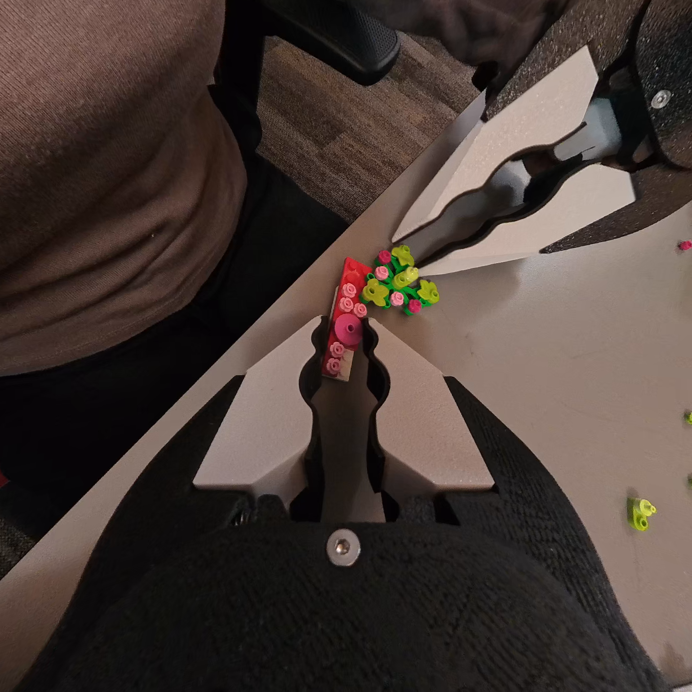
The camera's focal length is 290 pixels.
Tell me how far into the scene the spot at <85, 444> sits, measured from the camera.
22.6 centimetres.
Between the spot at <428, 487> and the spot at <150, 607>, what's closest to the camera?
The spot at <150, 607>.
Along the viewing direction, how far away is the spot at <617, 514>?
15.9 centimetres.
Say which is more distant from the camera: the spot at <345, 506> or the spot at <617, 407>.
The spot at <617, 407>.
